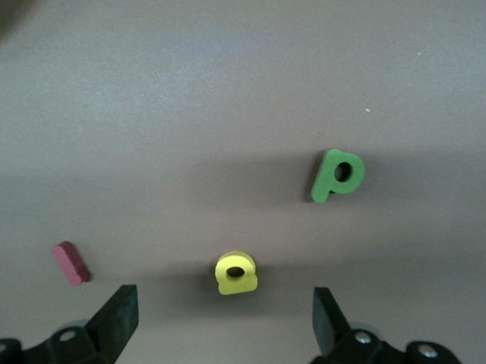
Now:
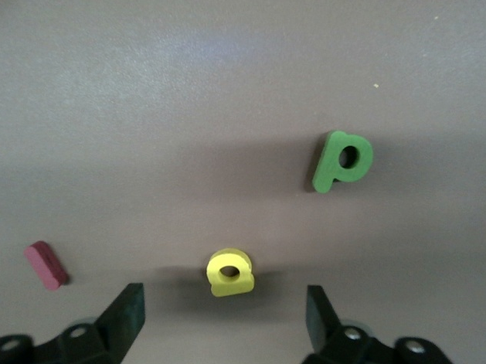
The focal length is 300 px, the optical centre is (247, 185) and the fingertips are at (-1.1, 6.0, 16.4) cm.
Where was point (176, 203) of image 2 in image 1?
[189, 210]
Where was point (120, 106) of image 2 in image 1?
[142, 123]
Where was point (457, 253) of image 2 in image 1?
[441, 259]
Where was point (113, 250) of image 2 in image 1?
[132, 250]
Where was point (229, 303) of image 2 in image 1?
[236, 299]
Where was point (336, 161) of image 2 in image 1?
[332, 176]
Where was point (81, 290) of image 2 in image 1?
[101, 287]
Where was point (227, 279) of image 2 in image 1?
[233, 278]
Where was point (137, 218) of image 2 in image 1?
[154, 222]
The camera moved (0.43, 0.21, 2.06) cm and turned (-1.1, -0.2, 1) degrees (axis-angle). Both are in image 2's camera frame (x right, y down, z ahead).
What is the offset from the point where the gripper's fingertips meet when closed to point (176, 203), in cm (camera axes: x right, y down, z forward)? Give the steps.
Same point in image 1: (189, 210)
Lens distortion: small
Without the rotation = (189, 210) rotated by (1.1, 0.2, -1) degrees = (191, 205)
Shift in x = 191 - 176 = 15 px
Pixels from centre = 191 - 247 = -56 px
Depth = (focal length × move right - pixels from centre × move ahead) / shift = (300 × 0.43 - (-56) × 2.06) / 15 = (129 - (-115.36)) / 15 = 244.36 / 15 = 16.3 cm
Right of the camera = (x - centre x) × depth / focal length = (176 - 247) × 16.3 / 300 = -3.9 cm
Down from the camera = (y - centre y) × depth / focal length = (203 - 185) × 16.3 / 300 = 1.0 cm
From the fingertips = (right, down, depth) - fingertips = (-3.9, 1.0, 16.3) - (-1.1, 6.0, 16.4) = (-2.8, -5.0, -0.1) cm
Between the fingers? no
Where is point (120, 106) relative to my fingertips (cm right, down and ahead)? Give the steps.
Same point in image 1: (142, 123)
Lens distortion: small
Without the rotation = (142, 123) rotated by (1.1, 0.2, -1) degrees = (142, 119)
Shift in x = 142 - 120 = 22 px
Pixels from centre = 142 - 247 = -105 px
Depth = (focal length × move right - pixels from centre × move ahead) / shift = (300 × 0.43 - (-105) × 2.06) / 22 = (129 - (-216.3)) / 22 = 345.3 / 22 = 15.7 cm
Right of the camera = (x - centre x) × depth / focal length = (120 - 247) × 15.7 / 300 = -6.6 cm
Down from the camera = (y - centre y) × depth / focal length = (106 - 185) × 15.7 / 300 = -4.1 cm
From the fingertips = (right, down, depth) - fingertips = (-6.6, -4.1, 15.7) - (-1.1, 6.0, 16.4) = (-5.5, -10.1, -0.7) cm
Between the fingers? no
